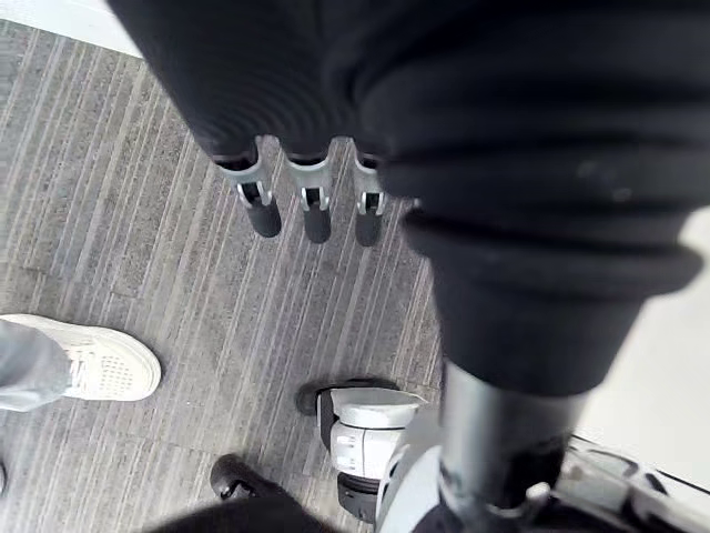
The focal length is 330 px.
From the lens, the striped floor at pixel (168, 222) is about 20in away.
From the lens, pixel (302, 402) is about 21in away.
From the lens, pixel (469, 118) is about 2in away.
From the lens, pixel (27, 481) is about 19in away.
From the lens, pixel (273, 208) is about 7in away.
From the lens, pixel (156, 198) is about 20in away.
